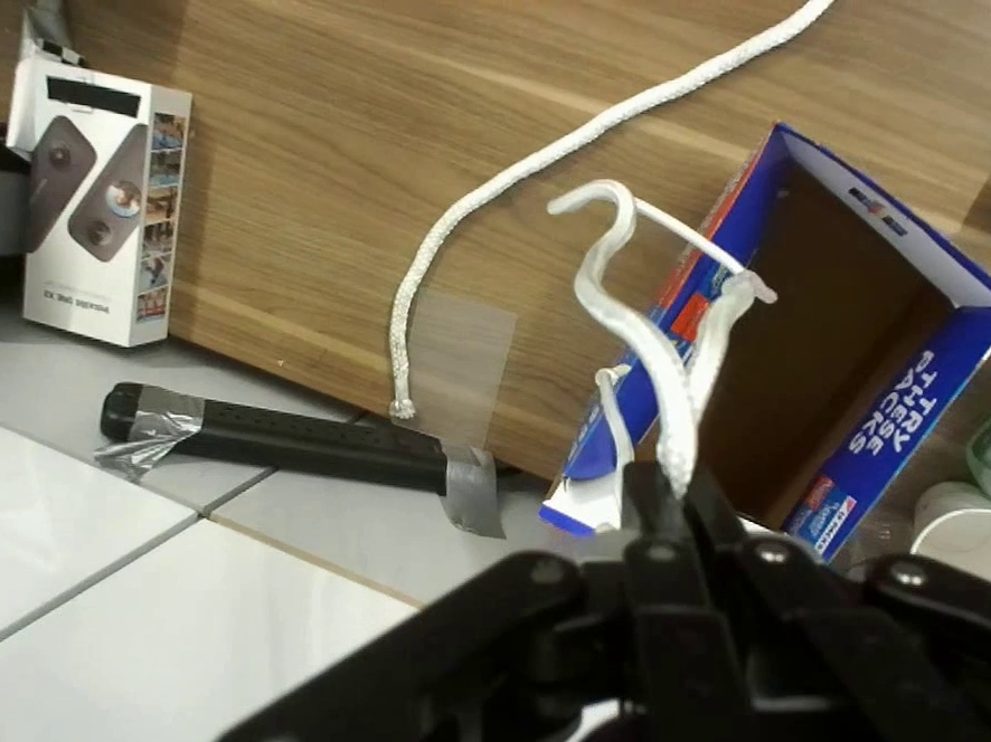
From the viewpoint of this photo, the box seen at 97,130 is 69.8 cm away.
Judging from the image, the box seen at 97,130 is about 22.7 cm long.
